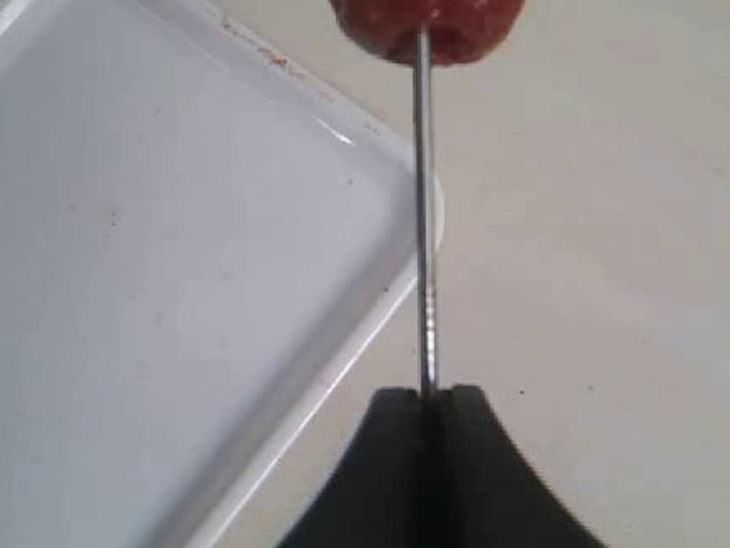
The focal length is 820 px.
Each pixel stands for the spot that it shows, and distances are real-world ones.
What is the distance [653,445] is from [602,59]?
0.424 ft

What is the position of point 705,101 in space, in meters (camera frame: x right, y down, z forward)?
(0.114, -0.058, 0.267)

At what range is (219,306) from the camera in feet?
0.92

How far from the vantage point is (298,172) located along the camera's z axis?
28.5 centimetres

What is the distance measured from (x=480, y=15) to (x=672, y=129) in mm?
188

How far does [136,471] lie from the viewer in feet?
0.89

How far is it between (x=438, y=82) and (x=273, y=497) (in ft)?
0.49

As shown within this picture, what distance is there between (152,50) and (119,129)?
33 millimetres

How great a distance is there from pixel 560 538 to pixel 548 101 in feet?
0.72

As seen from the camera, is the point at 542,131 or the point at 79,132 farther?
the point at 79,132

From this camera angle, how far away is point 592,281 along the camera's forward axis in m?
0.26

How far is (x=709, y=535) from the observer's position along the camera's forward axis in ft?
0.78

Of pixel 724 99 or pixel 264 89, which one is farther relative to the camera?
pixel 264 89

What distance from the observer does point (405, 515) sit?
8.6 cm

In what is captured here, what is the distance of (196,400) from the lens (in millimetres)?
273

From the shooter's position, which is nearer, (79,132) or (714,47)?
(714,47)

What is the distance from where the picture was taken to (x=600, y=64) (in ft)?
0.91

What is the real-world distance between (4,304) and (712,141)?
24.5 centimetres

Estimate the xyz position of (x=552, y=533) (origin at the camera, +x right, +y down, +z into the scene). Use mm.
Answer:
(18, 25, 79)

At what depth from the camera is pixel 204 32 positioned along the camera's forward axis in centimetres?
30.3

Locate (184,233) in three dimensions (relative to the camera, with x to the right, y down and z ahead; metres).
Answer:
(-0.062, -0.014, 0.288)
